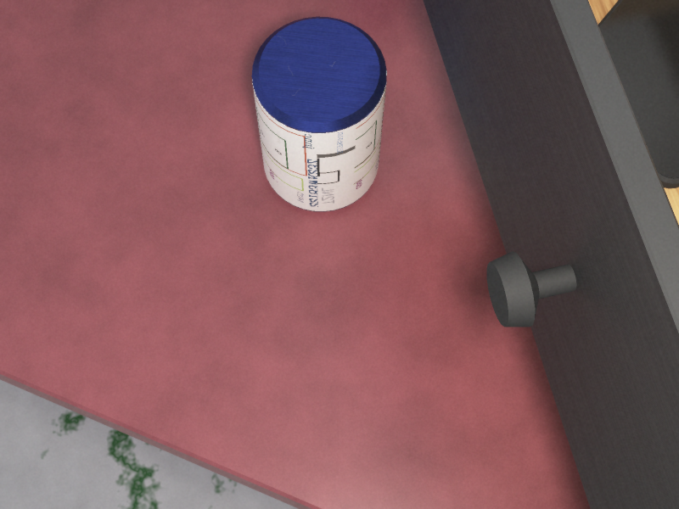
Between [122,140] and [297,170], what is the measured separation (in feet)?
0.455

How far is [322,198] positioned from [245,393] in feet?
0.413

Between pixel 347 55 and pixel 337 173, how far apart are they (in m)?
0.071

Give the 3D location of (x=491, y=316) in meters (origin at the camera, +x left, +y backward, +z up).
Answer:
(-0.092, -0.606, -0.037)

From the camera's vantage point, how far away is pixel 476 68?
1.393ft

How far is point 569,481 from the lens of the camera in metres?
0.569

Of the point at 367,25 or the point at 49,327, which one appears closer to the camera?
the point at 49,327

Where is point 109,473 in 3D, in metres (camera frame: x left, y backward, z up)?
(0.331, -1.437, -0.316)

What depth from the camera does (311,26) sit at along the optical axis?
1.815 ft

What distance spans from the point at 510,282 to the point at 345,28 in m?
0.252

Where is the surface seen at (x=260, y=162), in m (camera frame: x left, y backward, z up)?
(0.051, -0.645, 0.059)

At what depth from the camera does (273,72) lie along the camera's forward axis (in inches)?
21.33

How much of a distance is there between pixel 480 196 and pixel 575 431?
0.860 feet

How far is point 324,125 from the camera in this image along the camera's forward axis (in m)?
0.531

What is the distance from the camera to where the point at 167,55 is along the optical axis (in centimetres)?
67.4

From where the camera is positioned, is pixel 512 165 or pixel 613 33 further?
pixel 613 33

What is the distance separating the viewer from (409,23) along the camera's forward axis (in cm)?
68.6

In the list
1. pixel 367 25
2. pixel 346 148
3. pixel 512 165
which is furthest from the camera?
pixel 367 25

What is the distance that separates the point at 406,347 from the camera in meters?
0.599

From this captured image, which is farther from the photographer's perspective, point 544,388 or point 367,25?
point 367,25

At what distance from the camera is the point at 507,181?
0.415m

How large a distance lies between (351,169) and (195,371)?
5.96 inches

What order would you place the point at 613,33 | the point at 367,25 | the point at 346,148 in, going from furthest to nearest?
the point at 367,25
the point at 346,148
the point at 613,33
